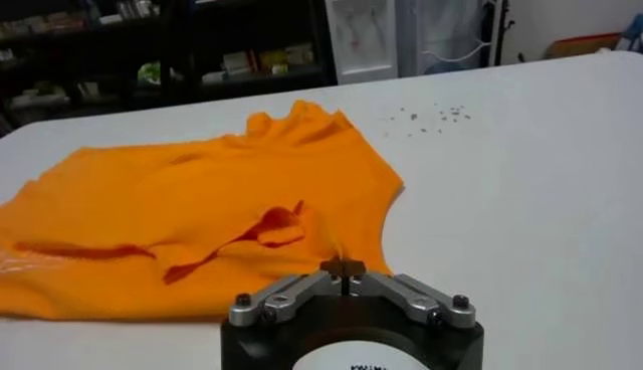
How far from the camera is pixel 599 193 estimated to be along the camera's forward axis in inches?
11.42

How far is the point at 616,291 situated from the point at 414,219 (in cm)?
14.8

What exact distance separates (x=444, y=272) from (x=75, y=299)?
321 mm

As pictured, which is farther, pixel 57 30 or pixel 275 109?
pixel 57 30

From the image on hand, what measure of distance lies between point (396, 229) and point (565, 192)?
0.520ft

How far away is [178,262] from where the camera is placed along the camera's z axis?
30.0 cm

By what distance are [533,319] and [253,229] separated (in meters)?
0.24

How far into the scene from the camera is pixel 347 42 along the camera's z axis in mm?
1539

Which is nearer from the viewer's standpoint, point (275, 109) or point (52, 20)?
point (275, 109)

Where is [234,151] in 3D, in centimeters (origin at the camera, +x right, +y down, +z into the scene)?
(-12.8, -4.9, 46.3)

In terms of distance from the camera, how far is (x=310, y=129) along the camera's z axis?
45.9 centimetres

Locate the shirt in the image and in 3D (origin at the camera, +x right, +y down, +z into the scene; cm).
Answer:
(182, 211), at (-16.2, 2.9, 37.3)

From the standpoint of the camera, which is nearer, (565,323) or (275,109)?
(565,323)

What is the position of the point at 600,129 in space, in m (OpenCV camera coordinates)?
(0.306, -0.063, 0.362)

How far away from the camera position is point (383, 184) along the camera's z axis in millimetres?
350

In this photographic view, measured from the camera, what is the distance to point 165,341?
9.93 inches

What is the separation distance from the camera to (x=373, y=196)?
0.34m

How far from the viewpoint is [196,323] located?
10.36 inches
